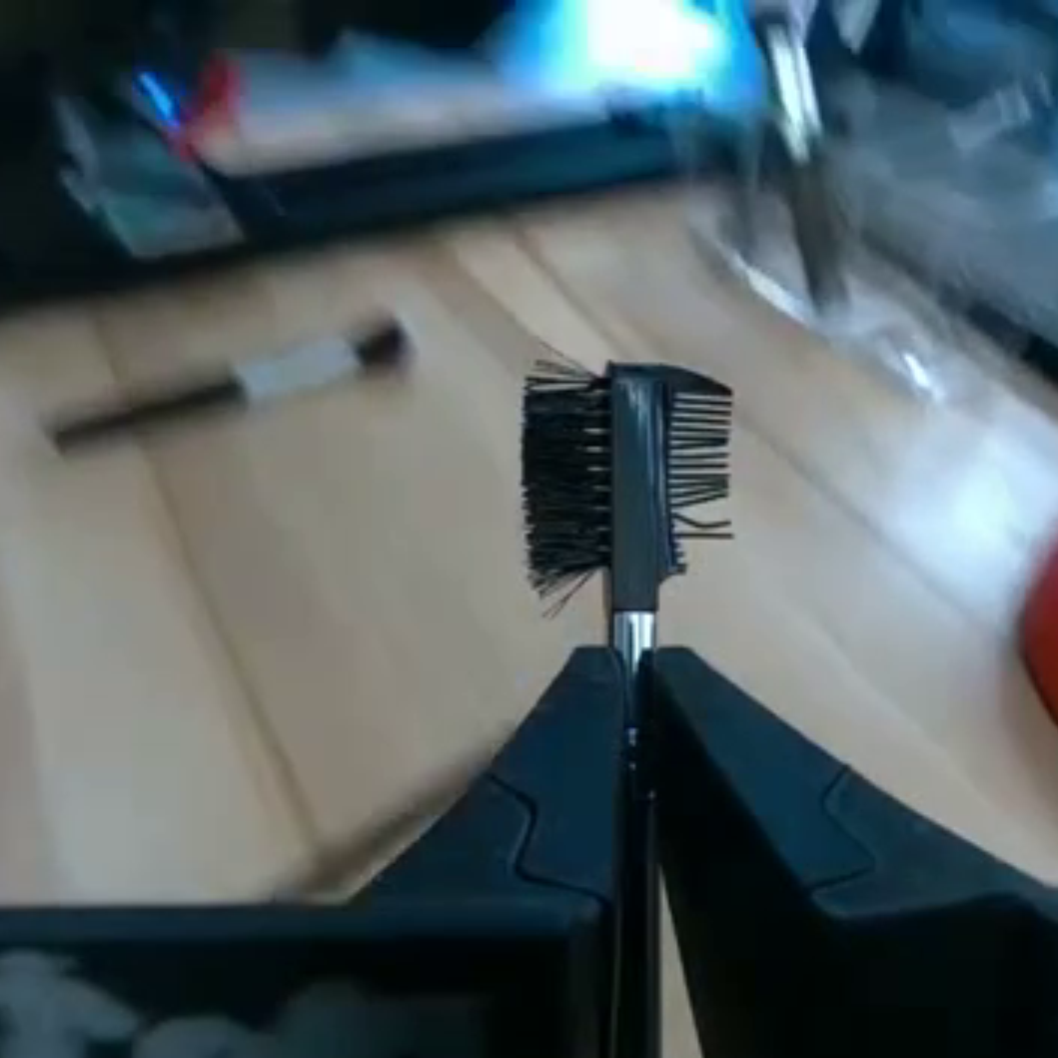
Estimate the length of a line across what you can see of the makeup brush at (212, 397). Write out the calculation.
Physical size ~ 13.5 cm
Opposite edges: (56, 445), (406, 339)
Apparent size = sqrt((406 - 56)**2 + (445 - 339)**2) = 366 px
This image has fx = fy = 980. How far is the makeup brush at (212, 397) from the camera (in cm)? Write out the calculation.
Depth = focal length * physical size / apparent size = 980 * 13.5 / 366 = 36.1 cm
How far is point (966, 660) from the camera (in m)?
0.300
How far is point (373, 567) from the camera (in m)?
0.314
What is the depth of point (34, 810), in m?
0.244
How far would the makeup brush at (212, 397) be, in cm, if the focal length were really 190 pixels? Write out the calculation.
Depth = focal length * physical size / apparent size = 190 * 13.5 / 366 = 7.0 cm
